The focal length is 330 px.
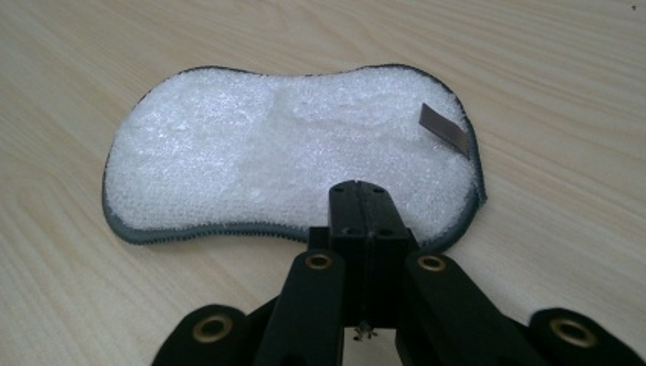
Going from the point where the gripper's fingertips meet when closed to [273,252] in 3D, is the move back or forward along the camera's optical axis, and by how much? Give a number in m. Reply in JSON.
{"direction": "forward", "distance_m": 0.028}

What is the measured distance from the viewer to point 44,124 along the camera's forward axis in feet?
0.615

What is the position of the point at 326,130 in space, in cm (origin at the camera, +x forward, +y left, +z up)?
(15.2, -0.2, 2.4)

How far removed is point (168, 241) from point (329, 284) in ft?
0.357

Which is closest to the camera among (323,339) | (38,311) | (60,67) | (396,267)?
(323,339)

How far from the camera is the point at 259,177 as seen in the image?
14.2 centimetres

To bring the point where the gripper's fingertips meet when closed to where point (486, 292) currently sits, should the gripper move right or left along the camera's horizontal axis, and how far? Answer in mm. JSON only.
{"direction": "right", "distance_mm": 53}

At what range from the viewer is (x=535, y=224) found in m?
0.135

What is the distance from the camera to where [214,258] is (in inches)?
5.54

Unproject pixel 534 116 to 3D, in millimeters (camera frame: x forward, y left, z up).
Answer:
(159, -102, 32)

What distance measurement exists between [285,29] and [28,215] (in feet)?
0.559

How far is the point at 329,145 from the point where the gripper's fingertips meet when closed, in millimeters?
43

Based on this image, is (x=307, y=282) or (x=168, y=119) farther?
(x=168, y=119)

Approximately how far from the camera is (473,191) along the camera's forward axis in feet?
0.451

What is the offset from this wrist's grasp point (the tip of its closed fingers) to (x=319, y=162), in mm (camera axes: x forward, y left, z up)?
(32, 10, 15)

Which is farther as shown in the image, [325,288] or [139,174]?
[139,174]

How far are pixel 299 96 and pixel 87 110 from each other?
0.126 m

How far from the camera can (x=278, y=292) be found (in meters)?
0.132

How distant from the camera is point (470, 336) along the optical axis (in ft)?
0.164

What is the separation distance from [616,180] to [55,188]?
261 mm

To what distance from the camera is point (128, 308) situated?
0.134 metres

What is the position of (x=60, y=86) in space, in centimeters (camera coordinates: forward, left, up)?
(20.2, 16.1, 5.9)

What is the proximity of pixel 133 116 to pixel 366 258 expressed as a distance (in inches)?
5.71

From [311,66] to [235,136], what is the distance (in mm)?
67

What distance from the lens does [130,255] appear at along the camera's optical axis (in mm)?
145

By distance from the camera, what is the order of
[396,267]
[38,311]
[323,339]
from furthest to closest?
[38,311]
[396,267]
[323,339]
